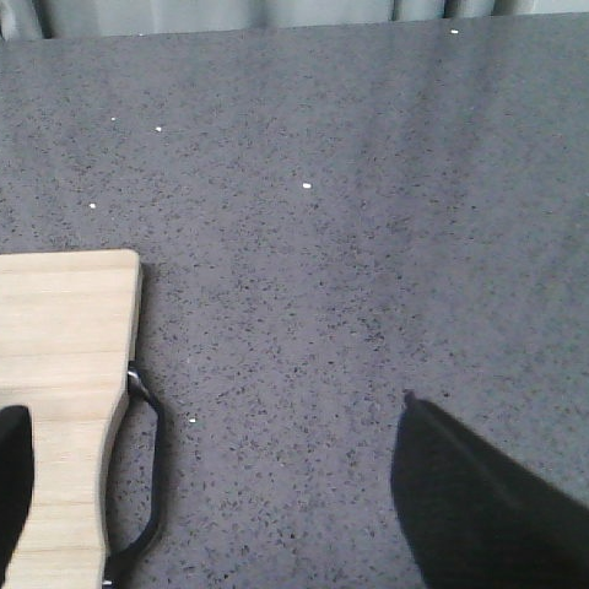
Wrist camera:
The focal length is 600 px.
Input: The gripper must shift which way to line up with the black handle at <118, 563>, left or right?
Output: Left for the black handle at <118, 563>.
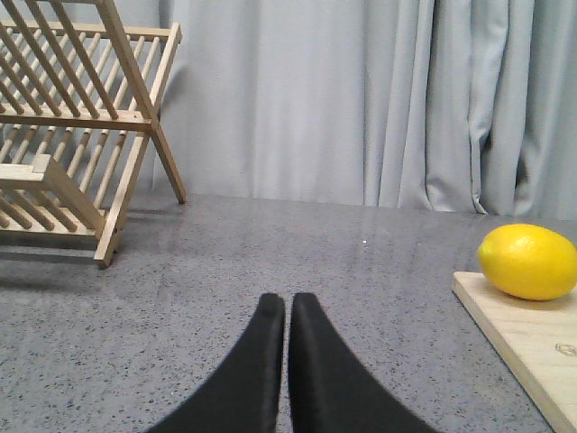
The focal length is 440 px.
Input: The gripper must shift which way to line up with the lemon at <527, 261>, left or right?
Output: Right for the lemon at <527, 261>.
